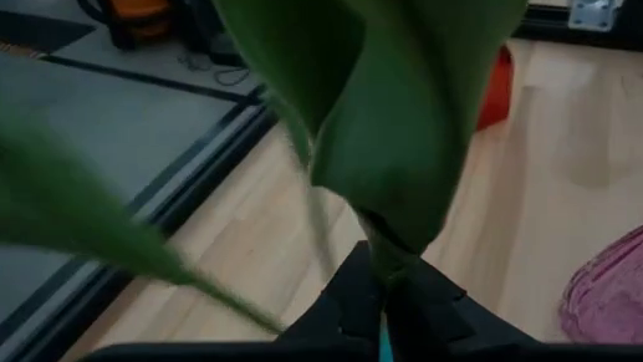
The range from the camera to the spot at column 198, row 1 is 221.0 centimeters.
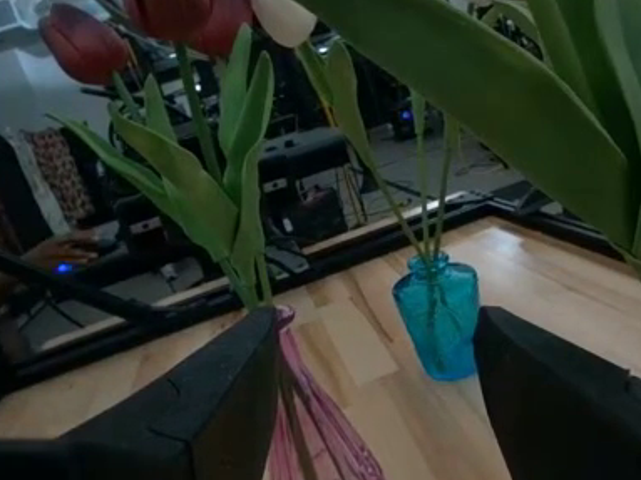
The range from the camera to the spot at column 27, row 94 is 432.2 centimeters.
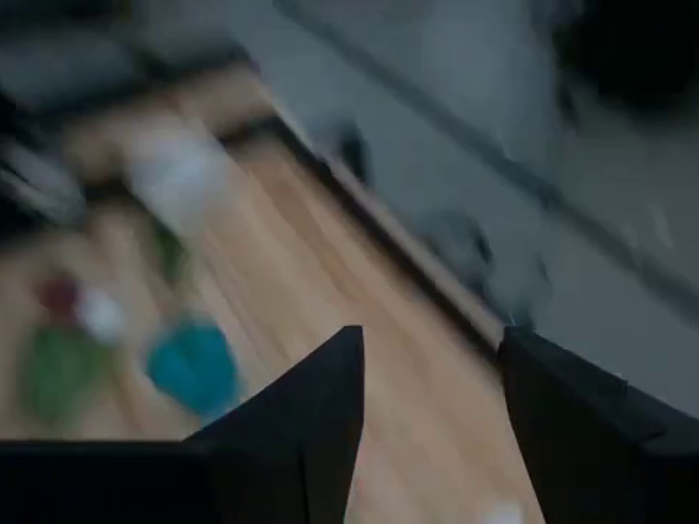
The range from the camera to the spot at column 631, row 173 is 182.0 centimeters.
